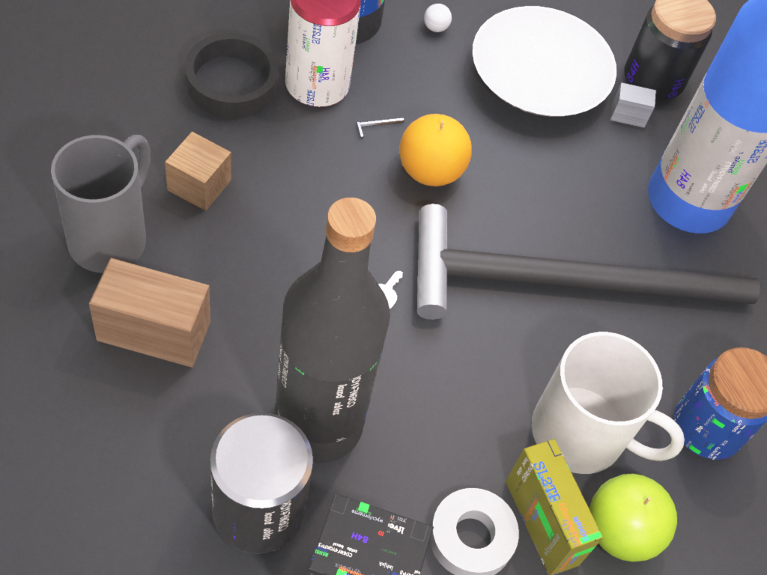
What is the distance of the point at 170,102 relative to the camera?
1.102 metres

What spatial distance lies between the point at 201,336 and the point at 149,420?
3.33 inches

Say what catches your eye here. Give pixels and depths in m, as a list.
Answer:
- mug (608,394): 0.971 m
- block (198,171): 1.009 m

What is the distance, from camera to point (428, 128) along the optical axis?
3.419ft

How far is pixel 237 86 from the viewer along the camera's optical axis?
1.123 meters

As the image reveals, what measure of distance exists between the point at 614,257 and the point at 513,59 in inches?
10.14

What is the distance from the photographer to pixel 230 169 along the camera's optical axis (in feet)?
3.428

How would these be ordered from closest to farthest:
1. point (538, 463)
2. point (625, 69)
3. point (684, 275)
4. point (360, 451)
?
1. point (538, 463)
2. point (360, 451)
3. point (684, 275)
4. point (625, 69)

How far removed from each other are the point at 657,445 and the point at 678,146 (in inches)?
11.09

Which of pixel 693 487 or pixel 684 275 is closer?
pixel 693 487

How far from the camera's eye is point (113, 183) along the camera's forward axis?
3.241 ft

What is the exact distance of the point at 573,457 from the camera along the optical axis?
3.022 ft

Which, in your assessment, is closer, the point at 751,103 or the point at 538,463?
the point at 538,463

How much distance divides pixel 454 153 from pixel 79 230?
0.348 meters

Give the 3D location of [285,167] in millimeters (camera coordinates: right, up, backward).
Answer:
(-95, 117, -1077)

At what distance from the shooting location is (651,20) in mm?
1122

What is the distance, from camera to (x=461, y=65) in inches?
46.25

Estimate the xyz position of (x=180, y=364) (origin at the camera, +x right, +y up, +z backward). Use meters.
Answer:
(-0.174, -0.066, -0.951)
